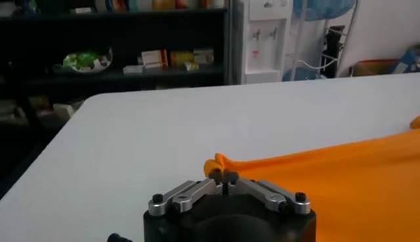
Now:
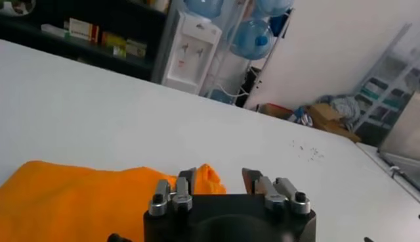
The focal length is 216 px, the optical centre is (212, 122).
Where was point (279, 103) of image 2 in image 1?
[375, 56]
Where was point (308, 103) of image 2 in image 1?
[416, 42]
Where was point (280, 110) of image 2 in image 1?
[379, 64]
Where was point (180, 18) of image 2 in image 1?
[244, 6]
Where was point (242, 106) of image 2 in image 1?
[333, 75]
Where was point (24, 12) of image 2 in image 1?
[107, 63]
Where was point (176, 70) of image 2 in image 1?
[252, 63]
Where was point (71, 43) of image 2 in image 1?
[147, 75]
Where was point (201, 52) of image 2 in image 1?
[274, 33]
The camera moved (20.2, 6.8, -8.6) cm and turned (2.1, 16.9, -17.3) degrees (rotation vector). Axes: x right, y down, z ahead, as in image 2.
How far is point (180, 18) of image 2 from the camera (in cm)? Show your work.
In image 1: (244, 6)
Lens distortion: small
Corrected for the turn = (244, 6) rotated by (-2.1, -16.9, 17.3) degrees = (212, 23)
Shift in x = 212 - 180 = 32 px
Pixels from centre = 212 - 212 = 0 px
Depth = (focal length × move right - pixels from centre × move ahead) / shift = (216 × 20.2 - 0 × (-8.6)) / 32 = (4363.2 - 0) / 32 = 4363.2 / 32 = 136.3 cm
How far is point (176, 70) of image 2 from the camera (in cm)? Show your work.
In image 1: (252, 63)
Lens distortion: small
Corrected for the turn = (252, 63) rotated by (-2.1, -16.9, 17.3) degrees = (203, 77)
Shift in x = 203 - 176 = 27 px
Pixels from centre = 203 - 212 = -9 px
Depth = (focal length × move right - pixels from centre × move ahead) / shift = (216 × 20.2 - (-9) × (-8.6)) / 27 = (4363.2 - 77.4) / 27 = 4285.8 / 27 = 158.7 cm
